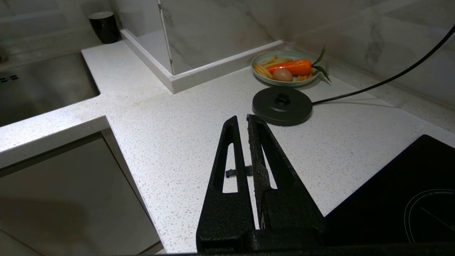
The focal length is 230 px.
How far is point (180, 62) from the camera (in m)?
0.606
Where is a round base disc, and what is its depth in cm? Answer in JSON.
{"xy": [282, 104], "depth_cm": 54.4}
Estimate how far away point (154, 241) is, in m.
1.066
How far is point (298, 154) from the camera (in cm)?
45.2
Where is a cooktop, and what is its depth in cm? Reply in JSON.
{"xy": [399, 211], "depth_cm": 34.9}
